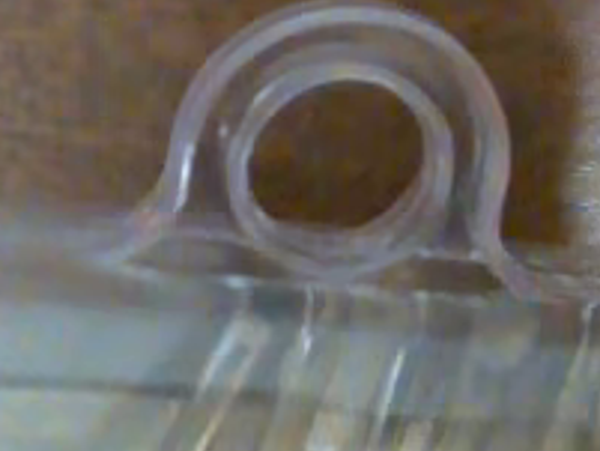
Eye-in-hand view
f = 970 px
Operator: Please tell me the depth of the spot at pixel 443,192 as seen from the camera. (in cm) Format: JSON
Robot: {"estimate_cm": 9}
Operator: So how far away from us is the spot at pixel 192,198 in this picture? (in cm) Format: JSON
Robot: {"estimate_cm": 9}
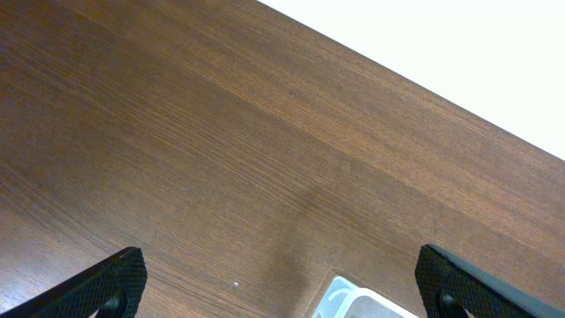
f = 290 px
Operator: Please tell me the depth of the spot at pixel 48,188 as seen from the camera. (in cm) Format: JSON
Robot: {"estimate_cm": 38}
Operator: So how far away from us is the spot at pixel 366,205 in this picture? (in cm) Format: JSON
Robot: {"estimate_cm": 41}
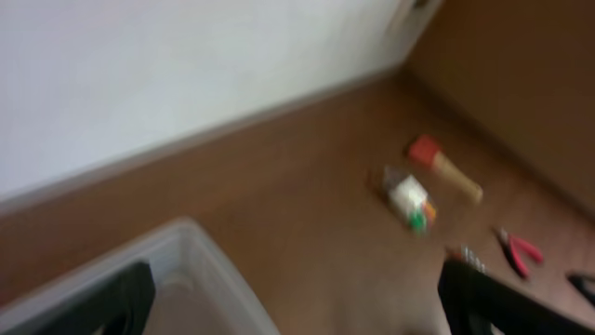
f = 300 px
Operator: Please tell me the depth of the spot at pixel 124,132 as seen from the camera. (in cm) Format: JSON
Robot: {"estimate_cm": 45}
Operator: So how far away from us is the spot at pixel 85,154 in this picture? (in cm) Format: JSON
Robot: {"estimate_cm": 43}
